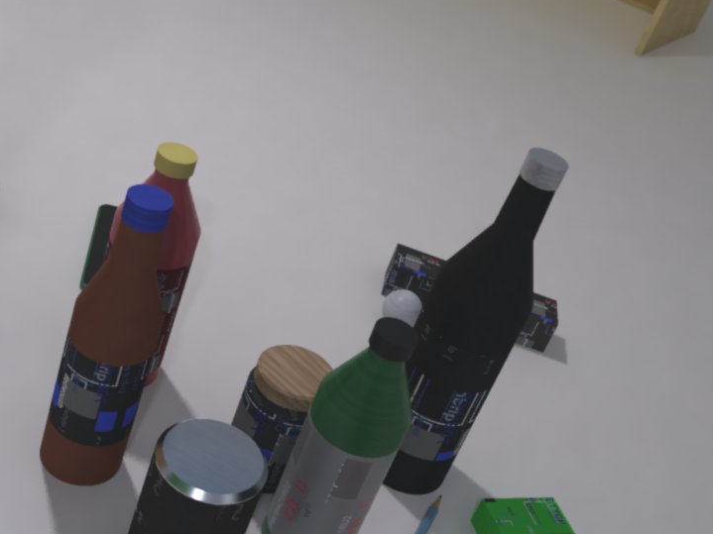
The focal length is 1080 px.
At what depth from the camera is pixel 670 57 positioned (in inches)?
86.76

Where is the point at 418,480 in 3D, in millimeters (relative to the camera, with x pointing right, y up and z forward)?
(50, -172, 878)

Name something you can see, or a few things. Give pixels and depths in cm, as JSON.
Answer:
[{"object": "bottle", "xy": [343, 449], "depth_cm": 71.7}, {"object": "ball", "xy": [402, 306], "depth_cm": 105.1}]

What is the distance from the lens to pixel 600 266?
1.336 meters

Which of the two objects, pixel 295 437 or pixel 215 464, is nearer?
pixel 215 464

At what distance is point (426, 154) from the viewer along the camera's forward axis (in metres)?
1.438

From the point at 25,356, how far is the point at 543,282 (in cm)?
61.8

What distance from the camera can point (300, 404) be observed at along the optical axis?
0.781 metres

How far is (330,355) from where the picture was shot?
3.298 ft

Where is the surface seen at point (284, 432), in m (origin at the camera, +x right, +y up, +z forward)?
(-0.053, -0.121, 0.791)

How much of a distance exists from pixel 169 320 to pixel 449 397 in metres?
0.228

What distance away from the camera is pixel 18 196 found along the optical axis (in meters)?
1.049

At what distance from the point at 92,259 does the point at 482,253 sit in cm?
39.0

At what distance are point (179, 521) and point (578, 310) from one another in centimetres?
67.0

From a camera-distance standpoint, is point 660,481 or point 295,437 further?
point 660,481

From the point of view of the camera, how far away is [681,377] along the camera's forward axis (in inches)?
46.45

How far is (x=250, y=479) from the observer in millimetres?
683
